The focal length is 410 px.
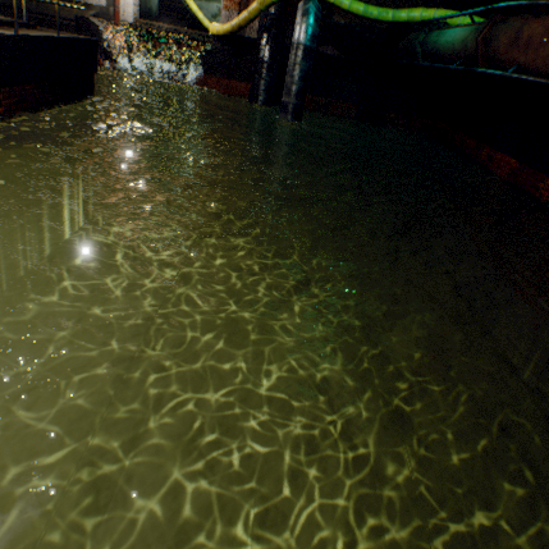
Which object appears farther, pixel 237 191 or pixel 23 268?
pixel 237 191

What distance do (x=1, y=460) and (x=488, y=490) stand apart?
22.8 ft

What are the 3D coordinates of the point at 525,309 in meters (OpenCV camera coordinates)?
(5.03, 0.67, 8.01)

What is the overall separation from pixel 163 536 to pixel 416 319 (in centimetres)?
706

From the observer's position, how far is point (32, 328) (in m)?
7.68

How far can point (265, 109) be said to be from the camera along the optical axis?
1290cm

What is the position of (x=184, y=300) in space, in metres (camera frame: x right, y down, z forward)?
(-2.08, 0.54, 9.97)

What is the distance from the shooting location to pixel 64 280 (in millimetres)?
8861

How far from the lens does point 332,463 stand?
7059mm

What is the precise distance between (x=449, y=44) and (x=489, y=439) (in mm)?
8121

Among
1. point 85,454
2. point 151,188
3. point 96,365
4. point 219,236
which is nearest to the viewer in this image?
point 85,454

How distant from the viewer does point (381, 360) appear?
9.09 meters

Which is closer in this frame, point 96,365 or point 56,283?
point 96,365

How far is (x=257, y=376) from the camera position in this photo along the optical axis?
8.43 m

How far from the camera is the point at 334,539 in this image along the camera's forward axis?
6064 millimetres

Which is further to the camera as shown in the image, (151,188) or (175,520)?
(151,188)

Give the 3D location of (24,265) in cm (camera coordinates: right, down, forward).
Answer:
(-474, -23, 820)

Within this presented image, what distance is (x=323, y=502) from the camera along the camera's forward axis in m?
6.51

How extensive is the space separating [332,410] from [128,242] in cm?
669

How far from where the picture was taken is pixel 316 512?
636 centimetres

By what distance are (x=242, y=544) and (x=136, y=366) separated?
3.53 meters

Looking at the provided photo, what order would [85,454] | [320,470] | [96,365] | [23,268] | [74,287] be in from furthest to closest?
[74,287] → [23,268] → [96,365] → [320,470] → [85,454]

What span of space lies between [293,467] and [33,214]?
6.58 meters
